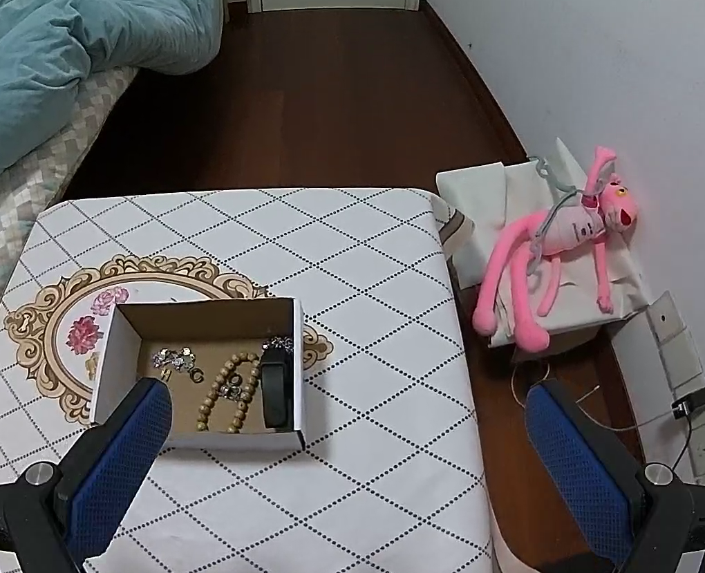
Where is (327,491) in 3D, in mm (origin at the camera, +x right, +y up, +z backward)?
(-21, -178, -339)

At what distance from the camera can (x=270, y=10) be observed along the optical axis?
1.909 meters

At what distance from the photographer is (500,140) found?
1316 millimetres

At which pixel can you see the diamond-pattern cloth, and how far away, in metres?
(350,482), 0.345 metres

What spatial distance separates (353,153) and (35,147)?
906 millimetres

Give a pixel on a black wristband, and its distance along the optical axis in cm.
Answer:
[275, 392], 33.9 cm

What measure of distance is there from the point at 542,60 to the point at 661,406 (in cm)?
90.0

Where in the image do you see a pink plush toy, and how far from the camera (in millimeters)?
(550, 246), 774 millimeters

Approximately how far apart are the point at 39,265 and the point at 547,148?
1.158 meters

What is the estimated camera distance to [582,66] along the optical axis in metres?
0.776

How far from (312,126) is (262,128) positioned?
16.7 centimetres

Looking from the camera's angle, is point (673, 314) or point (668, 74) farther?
point (673, 314)

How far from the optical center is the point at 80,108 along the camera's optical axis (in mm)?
652

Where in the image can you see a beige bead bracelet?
[227, 392]

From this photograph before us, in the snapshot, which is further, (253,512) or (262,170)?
(262,170)

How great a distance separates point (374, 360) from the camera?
1.346 ft

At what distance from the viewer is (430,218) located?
0.518 metres

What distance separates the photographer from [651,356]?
67.6 centimetres

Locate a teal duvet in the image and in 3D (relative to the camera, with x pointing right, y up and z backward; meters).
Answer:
(4, 66), at (-0.576, 0.350, -0.452)

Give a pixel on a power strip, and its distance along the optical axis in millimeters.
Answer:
(696, 412), 529 millimeters

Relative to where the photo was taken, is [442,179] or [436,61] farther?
[436,61]

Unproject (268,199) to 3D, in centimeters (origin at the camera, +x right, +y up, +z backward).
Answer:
(-10.6, 10.9, -52.2)

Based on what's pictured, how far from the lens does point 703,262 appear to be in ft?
1.726
